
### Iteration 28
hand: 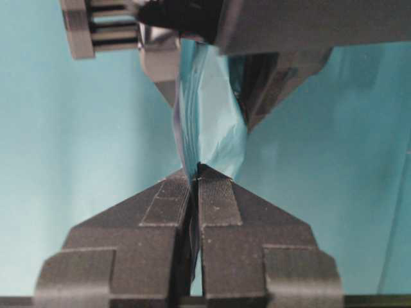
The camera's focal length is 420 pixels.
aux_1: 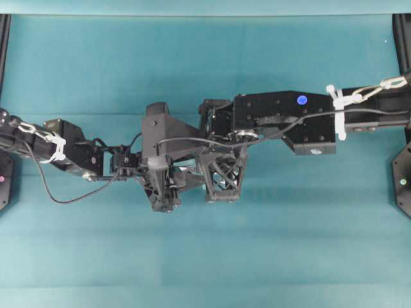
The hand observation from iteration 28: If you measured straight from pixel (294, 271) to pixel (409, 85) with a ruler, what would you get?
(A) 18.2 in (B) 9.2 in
B

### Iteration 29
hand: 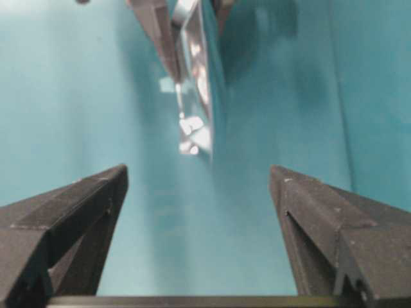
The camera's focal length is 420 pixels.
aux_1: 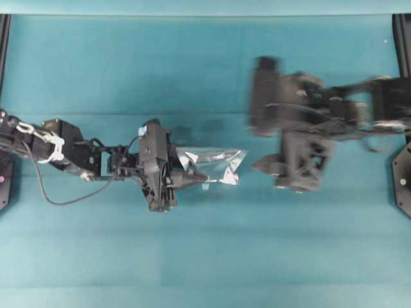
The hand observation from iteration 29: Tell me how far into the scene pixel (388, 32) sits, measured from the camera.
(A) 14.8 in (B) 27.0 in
A
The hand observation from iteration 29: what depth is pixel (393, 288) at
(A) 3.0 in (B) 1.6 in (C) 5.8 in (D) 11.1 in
A
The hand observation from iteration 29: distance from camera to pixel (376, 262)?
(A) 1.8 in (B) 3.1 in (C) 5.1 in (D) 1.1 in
B
